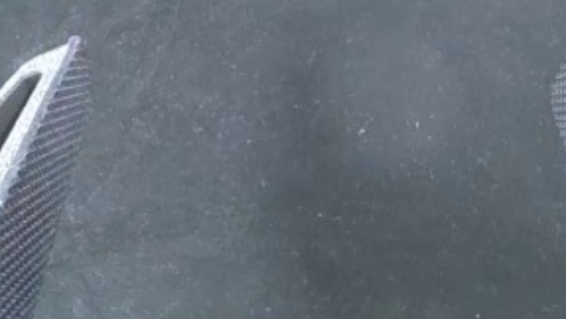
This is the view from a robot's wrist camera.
From the camera, how far is the point at (450,128) (cm)? No need to be exact.
21
How far does the point at (267,225) sit from the point at (365,223) (cm)? No need to be exact.
3
camera to the point at (137,233) distance pls
I need it in cm. No need to be exact.
20
Distance of the point at (127,270) from the lens (cm)? No need to be exact.
19
Camera distance of the point at (221,20) (cm)? No need to be exact.
22
what is distance of the point at (499,107) to the camera
I need it in cm. No need to be exact.
21
